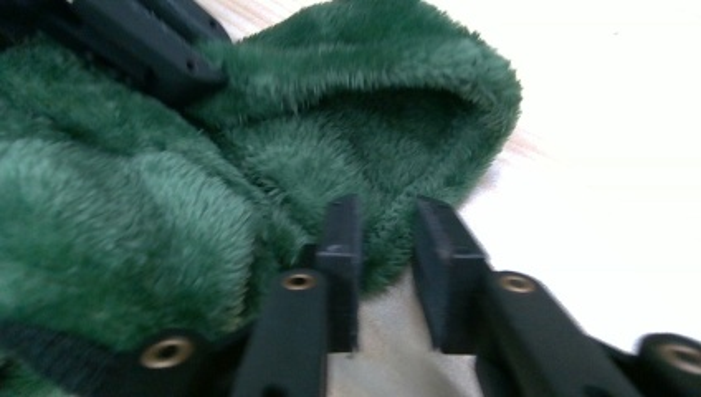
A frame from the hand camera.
- Depth reading at the surface at column 344, row 296?
Options: 11.1 centimetres | 7.0 centimetres | 17.7 centimetres
- 7.0 centimetres
- does the surface at column 349, row 318 sit further than 3 centimetres away from the lens
Options: No | Yes
- Yes
- How far does the surface at column 642, row 81 lie from the point of view of this shot?
Options: 27.2 centimetres | 56.4 centimetres | 13.1 centimetres | 6.3 centimetres
- 13.1 centimetres
- How far back from the lens is the surface at column 463, row 263?
Options: 3.5 centimetres | 6.8 centimetres | 1.8 centimetres | 0.9 centimetres
- 6.8 centimetres
- From where the camera sits, does the surface at column 587, row 164 lie nearer than the surface at column 233, row 100?
Options: No | Yes
- No
- Work out how far the surface at column 367, row 333 is from the camera's viewpoint.
Options: 5.3 centimetres | 10.6 centimetres | 1.3 centimetres | 2.6 centimetres
- 10.6 centimetres
- So how far is the surface at column 349, row 318 from the surface at column 233, row 100?
Options: 6.5 centimetres | 3.6 centimetres
- 6.5 centimetres
